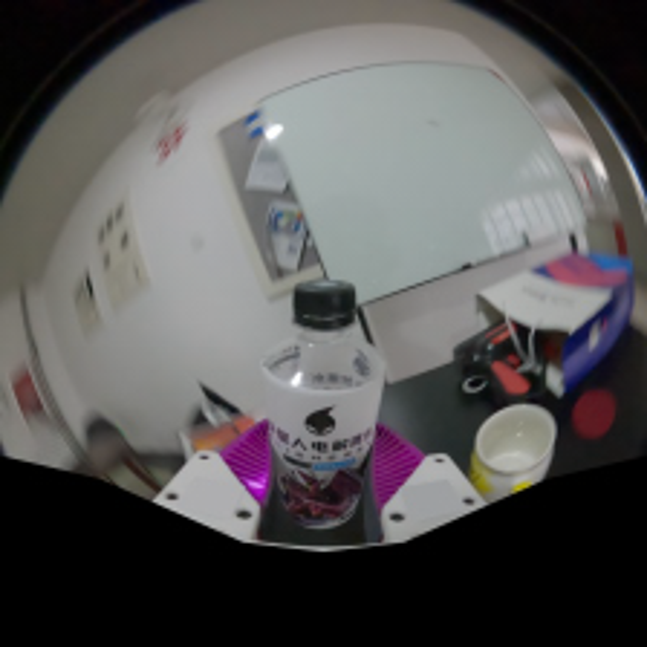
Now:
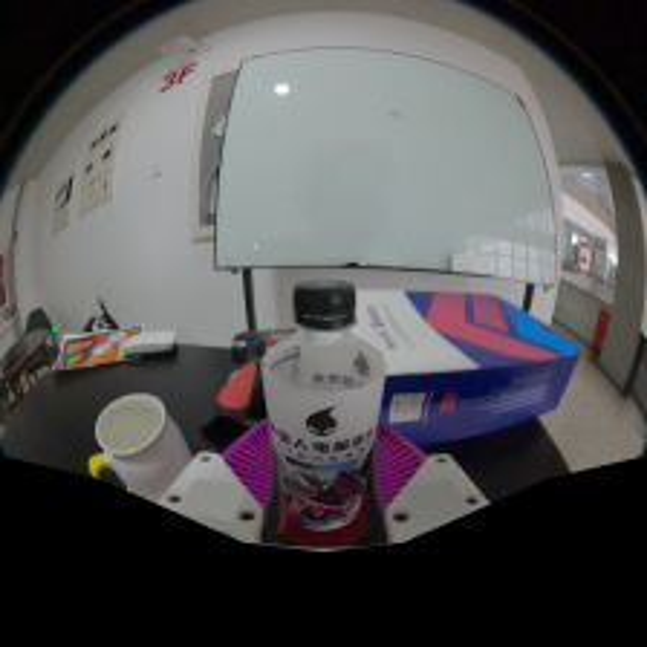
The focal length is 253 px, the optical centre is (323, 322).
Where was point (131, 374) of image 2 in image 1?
hidden
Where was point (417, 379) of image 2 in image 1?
[595, 314]
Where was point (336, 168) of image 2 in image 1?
[415, 185]
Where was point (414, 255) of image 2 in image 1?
[501, 242]
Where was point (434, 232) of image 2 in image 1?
[506, 217]
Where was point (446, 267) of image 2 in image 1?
[523, 243]
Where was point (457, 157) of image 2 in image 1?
[492, 147]
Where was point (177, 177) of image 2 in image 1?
[225, 240]
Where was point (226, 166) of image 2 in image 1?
[308, 207]
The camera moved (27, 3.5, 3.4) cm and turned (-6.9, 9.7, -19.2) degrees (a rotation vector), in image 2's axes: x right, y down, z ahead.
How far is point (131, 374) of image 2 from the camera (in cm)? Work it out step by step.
Same point in image 1: hidden, so can't triangulate
Estimated depth ≈ 35.8 cm
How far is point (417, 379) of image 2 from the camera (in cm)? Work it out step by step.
Same point in image 1: (595, 314)
Lens distortion: too large to triangulate
Estimated depth ≈ 22.7 cm
